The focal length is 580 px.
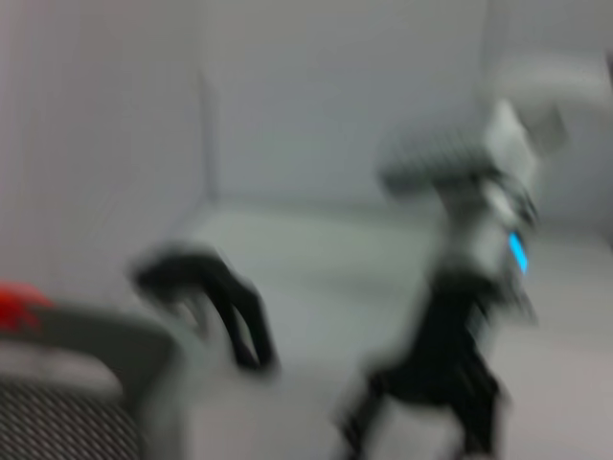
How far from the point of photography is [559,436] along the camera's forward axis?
0.496 meters

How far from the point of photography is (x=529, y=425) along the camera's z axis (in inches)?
19.94

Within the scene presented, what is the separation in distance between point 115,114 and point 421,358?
43.0 centimetres

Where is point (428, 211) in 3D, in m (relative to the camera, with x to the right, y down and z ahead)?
(0.192, -0.034, 0.872)

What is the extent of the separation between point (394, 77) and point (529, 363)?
412 mm

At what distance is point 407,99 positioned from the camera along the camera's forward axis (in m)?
0.803

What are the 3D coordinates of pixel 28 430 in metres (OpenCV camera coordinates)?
(-0.179, 0.130, 0.389)

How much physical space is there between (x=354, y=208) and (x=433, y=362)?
1.790 ft

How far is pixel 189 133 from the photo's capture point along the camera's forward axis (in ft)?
2.635

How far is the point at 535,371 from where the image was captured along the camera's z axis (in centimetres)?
57.4

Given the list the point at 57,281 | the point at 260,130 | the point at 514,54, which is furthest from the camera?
the point at 260,130

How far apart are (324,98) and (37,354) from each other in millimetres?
570

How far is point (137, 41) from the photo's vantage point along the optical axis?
2.113 feet

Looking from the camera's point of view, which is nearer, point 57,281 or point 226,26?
point 57,281

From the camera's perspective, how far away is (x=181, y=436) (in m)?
0.279

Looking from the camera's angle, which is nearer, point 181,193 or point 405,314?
point 405,314

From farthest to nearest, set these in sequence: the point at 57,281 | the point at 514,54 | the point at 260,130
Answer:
1. the point at 260,130
2. the point at 514,54
3. the point at 57,281

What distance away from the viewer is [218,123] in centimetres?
87.0

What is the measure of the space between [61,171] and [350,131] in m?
0.420

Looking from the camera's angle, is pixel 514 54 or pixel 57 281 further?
pixel 514 54

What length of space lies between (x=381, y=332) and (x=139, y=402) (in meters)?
0.339

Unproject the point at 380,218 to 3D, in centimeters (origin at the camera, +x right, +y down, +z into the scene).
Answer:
(12.3, -2.3, 89.2)

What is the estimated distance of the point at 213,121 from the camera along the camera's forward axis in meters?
0.871
